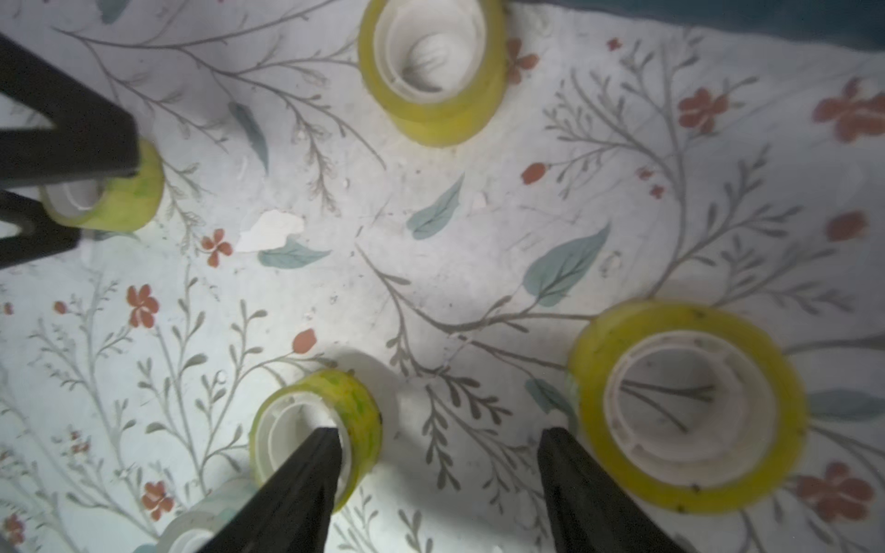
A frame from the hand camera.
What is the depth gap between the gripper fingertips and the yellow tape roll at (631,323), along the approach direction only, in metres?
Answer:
0.005 metres
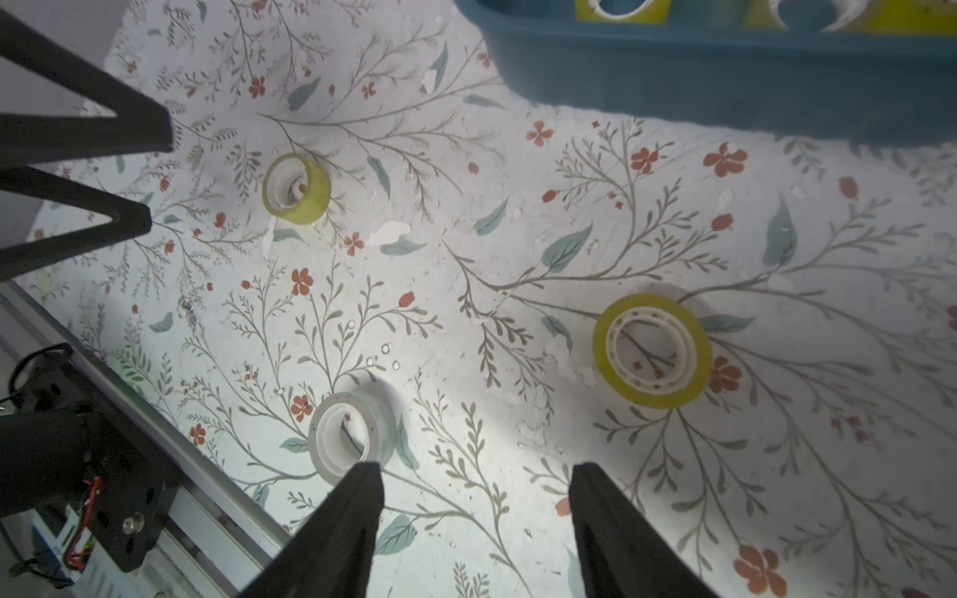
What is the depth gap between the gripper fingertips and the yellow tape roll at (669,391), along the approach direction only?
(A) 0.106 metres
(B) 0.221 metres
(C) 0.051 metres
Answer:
C
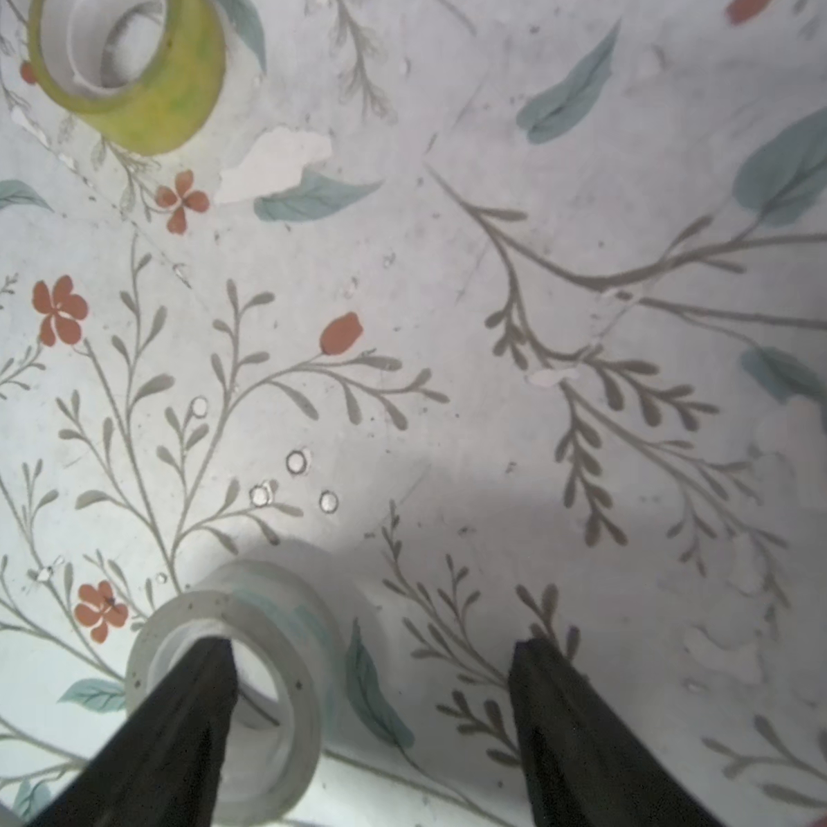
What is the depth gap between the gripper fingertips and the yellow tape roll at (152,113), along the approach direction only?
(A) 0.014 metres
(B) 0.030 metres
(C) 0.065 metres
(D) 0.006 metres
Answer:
C
